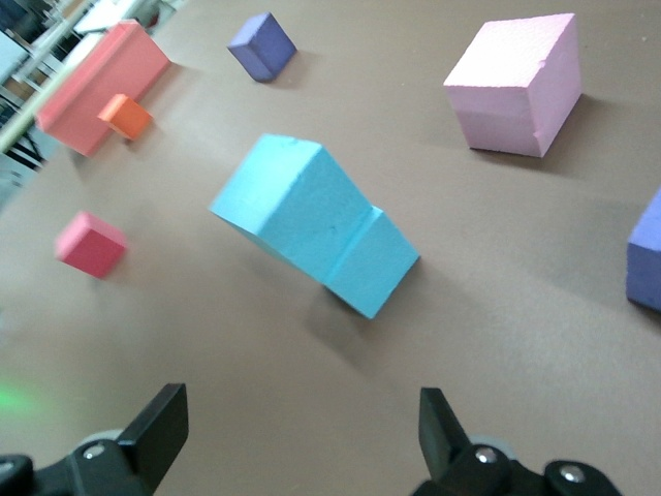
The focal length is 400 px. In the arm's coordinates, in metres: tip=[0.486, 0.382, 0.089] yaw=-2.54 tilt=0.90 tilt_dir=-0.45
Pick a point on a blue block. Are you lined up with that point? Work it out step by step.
Blue block: at (287, 198)
Spot straight below the gripper: (409, 438)
Error right in the picture ≈ -0.007 m
Error up in the picture ≈ 0.102 m
Picture right, in the arm's axes = (cos(yaw), sin(yaw)) = (cos(-2.54), sin(-2.54)) = (-0.824, -0.566)
Picture up, in the arm's axes = (-sin(yaw), cos(yaw)) = (0.566, -0.824)
Move = error right × picture right + error up × picture up = -0.007 × (-0.824, -0.566) + 0.102 × (0.566, -0.824) = (0.063, -0.080) m
New position = tip + move = (0.486, 0.382) + (0.063, -0.080) = (0.549, 0.302) m
Distance to move = √(0.063² + (-0.080)²) = 0.102 m
Lined up (within 0.02 m)? 0.102 ≥ 0.02, so no
